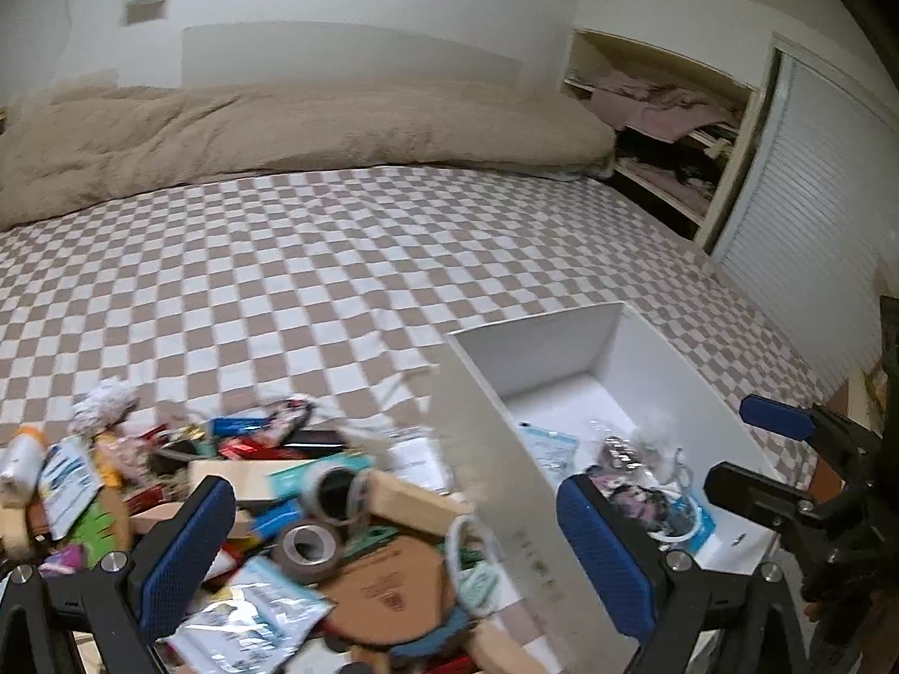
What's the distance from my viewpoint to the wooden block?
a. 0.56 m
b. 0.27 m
b

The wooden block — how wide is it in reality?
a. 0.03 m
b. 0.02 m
a

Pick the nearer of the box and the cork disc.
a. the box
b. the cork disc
b

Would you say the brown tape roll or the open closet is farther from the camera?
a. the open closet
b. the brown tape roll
a

